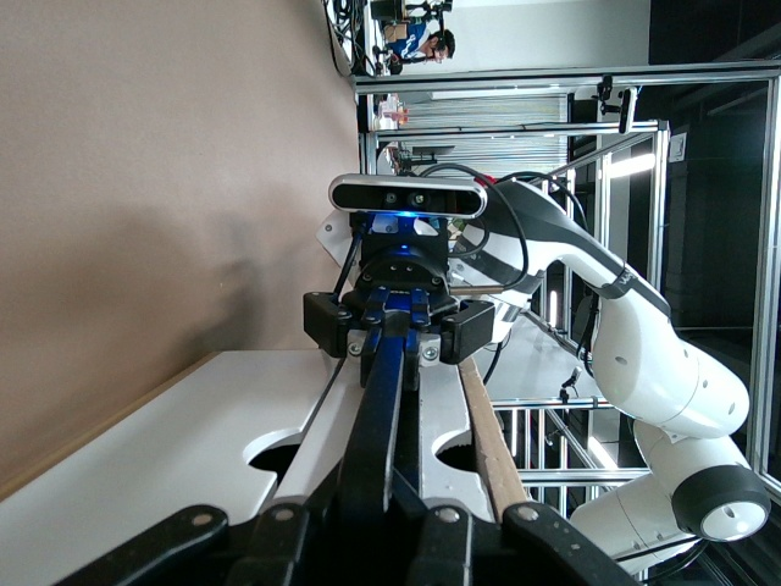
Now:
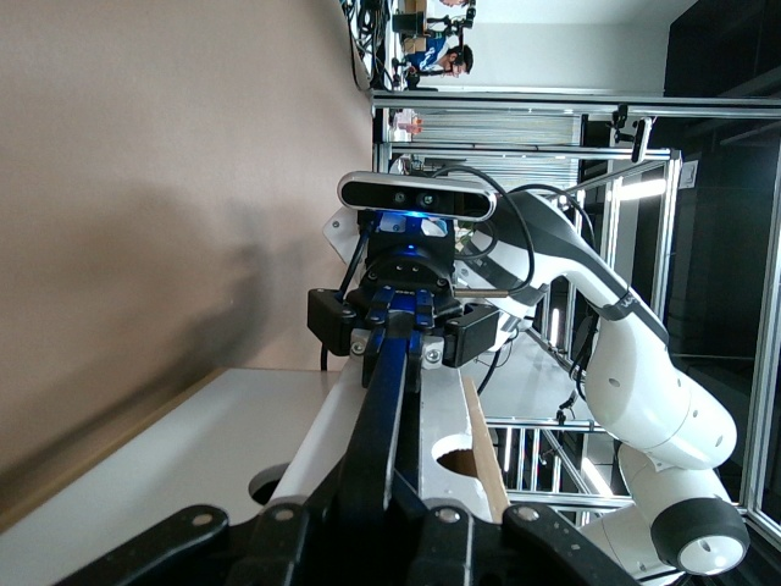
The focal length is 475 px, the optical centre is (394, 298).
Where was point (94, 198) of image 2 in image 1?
[66, 171]
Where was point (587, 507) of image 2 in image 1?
[596, 481]
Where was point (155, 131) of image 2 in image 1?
[127, 105]
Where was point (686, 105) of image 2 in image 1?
[672, 72]
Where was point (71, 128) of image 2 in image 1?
[34, 97]
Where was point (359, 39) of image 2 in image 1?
[337, 24]
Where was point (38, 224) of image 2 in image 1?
[6, 194]
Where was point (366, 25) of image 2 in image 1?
[343, 9]
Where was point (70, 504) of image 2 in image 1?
[60, 480]
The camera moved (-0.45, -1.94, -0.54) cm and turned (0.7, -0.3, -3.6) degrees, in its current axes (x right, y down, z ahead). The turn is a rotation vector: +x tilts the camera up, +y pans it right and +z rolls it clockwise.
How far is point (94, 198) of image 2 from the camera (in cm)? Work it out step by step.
Match in image 1: (66, 171)
Lens distortion: small
Without the rotation = (66, 171) rotated by (-0.7, 0.3, 3.6) degrees = (79, 158)
Parallax in y = 158 - 198 = -40 px
Pixels from centre = 158 - 298 = -140 px
Depth = (focal length × move down - pixels from centre × move ahead) / parallax = (475 × (-1.94) - (-140) × (-0.54)) / (-40) = (-921.5 - 75.6) / (-40) = -997.1 / (-40) = 24.9 cm
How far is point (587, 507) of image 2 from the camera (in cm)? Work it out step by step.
Match in image 1: (596, 481)
Lens distortion: small
Without the rotation = (596, 481) rotated by (-0.7, 0.3, 3.6) degrees = (588, 501)
Parallax in y = 501 - 507 = -6 px, too small to triangulate
Depth ≈ 140.2 cm
